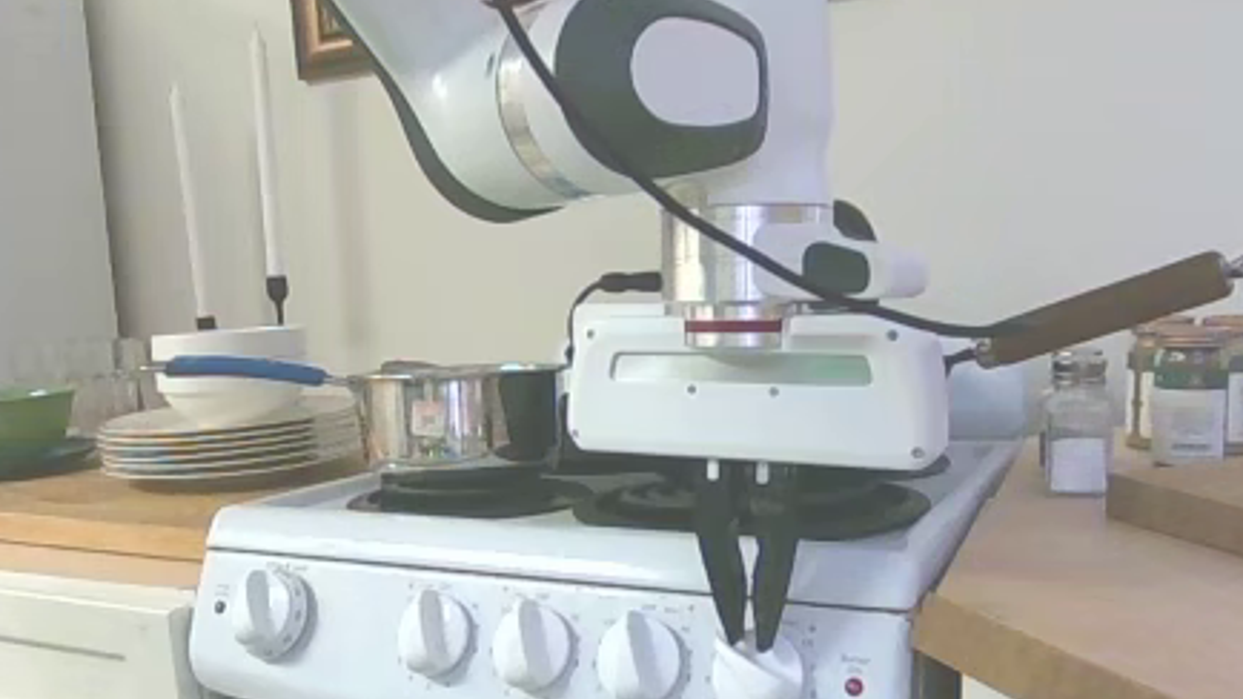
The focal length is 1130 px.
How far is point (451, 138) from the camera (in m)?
0.546
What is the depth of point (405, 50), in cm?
54.4
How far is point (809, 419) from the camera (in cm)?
54.7
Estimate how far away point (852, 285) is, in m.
0.514
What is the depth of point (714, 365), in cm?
57.4
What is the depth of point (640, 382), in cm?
59.6
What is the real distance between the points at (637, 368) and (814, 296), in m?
0.111
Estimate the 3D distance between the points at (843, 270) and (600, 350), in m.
0.144
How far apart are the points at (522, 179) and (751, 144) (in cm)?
10.5
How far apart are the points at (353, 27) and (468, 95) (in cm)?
6.7
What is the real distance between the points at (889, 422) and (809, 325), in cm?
5.8
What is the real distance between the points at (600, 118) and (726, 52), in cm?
6.6
